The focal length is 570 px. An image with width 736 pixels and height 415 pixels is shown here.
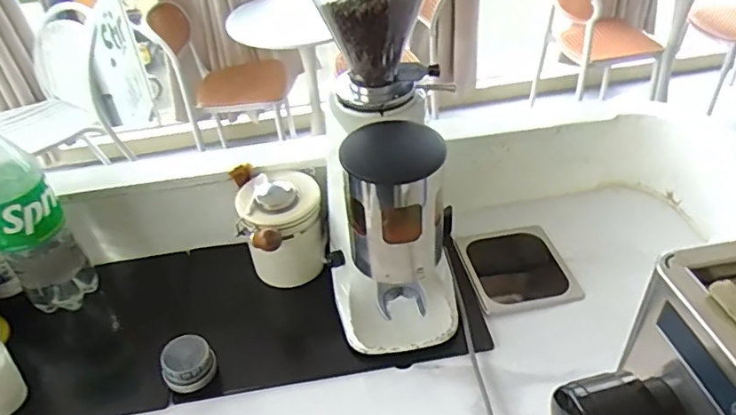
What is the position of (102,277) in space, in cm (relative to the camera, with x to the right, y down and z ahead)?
(-44.1, 11.7, 95.8)

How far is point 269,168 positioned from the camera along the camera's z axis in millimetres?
893

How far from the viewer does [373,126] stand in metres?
0.70

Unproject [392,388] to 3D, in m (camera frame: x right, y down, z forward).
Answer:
(0.033, 0.243, 0.771)

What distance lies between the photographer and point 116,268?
3.131 ft

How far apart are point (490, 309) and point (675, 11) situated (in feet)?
6.58

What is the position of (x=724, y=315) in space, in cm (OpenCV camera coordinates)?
(17.0, 5.2, 27.4)

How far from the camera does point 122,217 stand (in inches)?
35.15

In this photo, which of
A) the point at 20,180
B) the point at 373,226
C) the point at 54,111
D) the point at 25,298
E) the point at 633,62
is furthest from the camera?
the point at 633,62

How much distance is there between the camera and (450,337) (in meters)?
0.80

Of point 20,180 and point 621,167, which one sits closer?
point 20,180

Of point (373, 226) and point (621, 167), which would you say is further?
point (621, 167)

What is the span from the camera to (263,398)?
76.7 cm

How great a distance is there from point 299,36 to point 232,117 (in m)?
0.51

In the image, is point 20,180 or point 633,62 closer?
point 20,180

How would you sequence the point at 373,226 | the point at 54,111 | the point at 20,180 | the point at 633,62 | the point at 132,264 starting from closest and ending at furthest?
the point at 373,226 → the point at 20,180 → the point at 132,264 → the point at 54,111 → the point at 633,62

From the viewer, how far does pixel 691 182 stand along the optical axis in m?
1.02

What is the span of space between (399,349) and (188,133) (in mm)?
1842

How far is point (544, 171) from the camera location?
3.225 ft

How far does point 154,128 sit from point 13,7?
0.64m

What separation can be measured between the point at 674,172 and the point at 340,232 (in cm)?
60.9

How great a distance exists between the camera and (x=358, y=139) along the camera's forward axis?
0.69 meters

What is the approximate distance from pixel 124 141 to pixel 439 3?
133.8 centimetres
